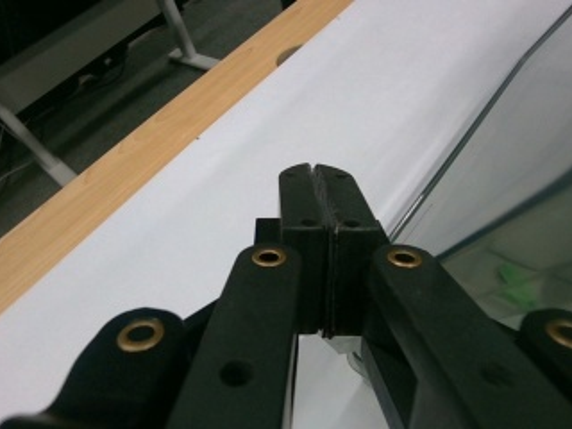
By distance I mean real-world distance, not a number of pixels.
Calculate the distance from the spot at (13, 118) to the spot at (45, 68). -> 219 millimeters
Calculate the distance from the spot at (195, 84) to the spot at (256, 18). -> 1761 millimeters
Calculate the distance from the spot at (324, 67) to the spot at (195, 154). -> 139 millimeters
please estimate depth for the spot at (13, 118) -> 1309 millimeters
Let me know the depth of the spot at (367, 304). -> 86 millimeters
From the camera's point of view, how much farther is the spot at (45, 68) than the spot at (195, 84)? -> 966 millimeters
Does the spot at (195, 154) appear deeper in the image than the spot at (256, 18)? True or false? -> False
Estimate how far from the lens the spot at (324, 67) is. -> 342 millimeters
